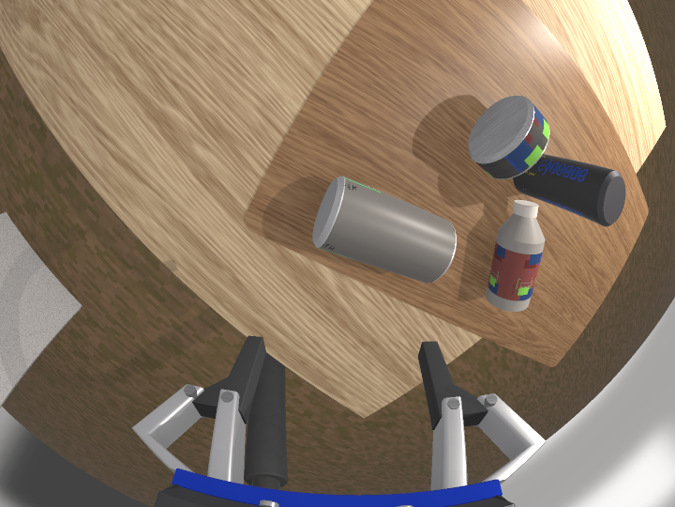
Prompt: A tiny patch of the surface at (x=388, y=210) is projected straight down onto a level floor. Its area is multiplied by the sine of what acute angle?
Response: 46 degrees

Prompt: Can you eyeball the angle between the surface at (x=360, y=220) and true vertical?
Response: 75 degrees

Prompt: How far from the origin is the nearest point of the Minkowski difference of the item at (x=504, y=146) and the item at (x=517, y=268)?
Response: 49 mm

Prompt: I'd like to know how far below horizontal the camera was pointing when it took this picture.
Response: 66 degrees

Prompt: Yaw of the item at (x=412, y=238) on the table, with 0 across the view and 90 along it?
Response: 22 degrees

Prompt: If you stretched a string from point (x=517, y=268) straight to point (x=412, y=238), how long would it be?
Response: 149 mm

